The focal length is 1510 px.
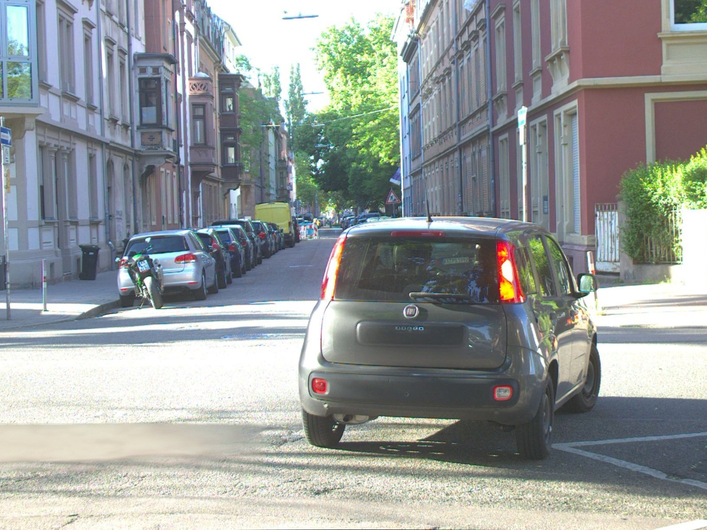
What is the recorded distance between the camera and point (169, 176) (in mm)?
59197

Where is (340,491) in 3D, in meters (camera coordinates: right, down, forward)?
(-0.07, 1.27, 8.58)

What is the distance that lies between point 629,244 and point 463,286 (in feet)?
68.1

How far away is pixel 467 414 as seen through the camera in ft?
30.0

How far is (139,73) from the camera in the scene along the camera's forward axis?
2042 inches

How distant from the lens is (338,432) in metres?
9.61

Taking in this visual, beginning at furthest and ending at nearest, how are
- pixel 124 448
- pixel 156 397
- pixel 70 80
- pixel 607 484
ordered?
pixel 70 80
pixel 156 397
pixel 124 448
pixel 607 484

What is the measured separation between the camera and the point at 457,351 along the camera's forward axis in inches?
363

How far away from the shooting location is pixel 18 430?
1120 centimetres

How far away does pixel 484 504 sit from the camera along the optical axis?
8.23 metres

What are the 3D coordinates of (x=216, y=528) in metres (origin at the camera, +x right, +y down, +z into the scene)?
(-0.66, 1.27, 7.32)

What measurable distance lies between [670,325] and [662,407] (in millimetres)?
8382

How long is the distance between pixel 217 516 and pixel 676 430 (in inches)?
173

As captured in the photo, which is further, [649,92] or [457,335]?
[649,92]

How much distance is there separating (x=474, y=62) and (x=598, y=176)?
92.9ft

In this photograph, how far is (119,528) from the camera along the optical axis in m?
7.43

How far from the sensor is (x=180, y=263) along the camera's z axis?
30.3 meters

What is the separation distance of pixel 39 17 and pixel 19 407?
21.6 meters

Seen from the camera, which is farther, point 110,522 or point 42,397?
point 42,397

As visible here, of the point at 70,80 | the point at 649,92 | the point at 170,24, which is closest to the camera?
the point at 649,92

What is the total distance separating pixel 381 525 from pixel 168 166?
5264 centimetres

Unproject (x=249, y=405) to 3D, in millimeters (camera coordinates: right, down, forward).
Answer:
(-839, 1130, 12256)

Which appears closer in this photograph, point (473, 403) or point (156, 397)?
point (473, 403)
